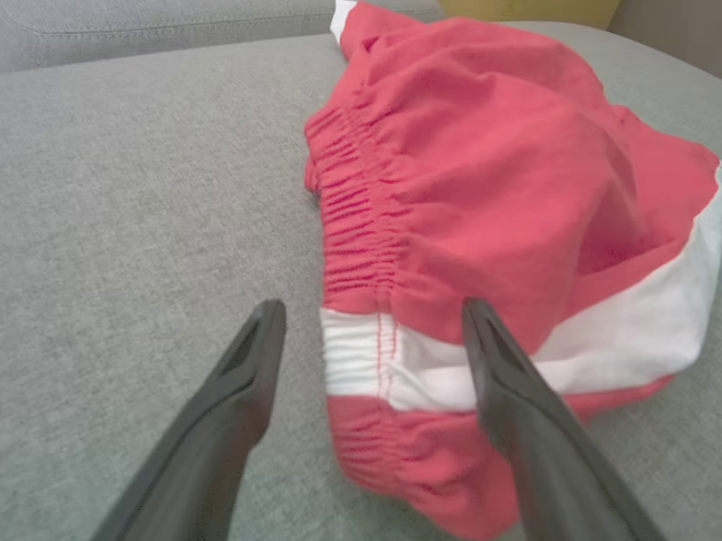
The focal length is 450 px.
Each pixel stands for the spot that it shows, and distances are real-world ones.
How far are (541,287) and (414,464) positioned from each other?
2.11 inches

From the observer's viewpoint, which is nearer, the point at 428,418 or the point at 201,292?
the point at 428,418

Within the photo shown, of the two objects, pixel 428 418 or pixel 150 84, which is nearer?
pixel 428 418

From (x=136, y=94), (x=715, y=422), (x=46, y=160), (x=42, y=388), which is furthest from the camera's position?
(x=136, y=94)

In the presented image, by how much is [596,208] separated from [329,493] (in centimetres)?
10.5

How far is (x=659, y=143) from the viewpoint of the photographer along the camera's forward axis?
0.824ft

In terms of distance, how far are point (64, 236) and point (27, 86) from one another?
0.15 meters

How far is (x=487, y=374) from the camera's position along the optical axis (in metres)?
0.08

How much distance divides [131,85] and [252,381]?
0.24 meters

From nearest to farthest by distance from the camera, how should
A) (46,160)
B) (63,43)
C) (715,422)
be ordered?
(715,422), (46,160), (63,43)

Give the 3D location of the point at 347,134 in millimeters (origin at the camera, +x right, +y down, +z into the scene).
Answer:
(-4, -40, 132)

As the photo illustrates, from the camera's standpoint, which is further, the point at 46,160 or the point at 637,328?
the point at 46,160

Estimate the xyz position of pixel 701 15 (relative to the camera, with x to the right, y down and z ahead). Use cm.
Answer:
(54.7, -41.2, 69.2)

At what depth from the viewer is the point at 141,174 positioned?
0.613ft

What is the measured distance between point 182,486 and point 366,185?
83mm

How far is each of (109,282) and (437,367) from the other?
0.358 feet

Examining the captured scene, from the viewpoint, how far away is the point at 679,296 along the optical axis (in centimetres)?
14.1

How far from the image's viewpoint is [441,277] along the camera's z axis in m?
0.11

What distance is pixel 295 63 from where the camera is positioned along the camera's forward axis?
296mm

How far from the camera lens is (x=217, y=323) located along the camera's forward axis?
14.1cm

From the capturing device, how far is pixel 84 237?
159mm

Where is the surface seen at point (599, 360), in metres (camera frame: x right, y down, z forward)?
(0.067, 0.025, 0.124)

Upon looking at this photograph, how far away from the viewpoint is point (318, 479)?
11.5cm
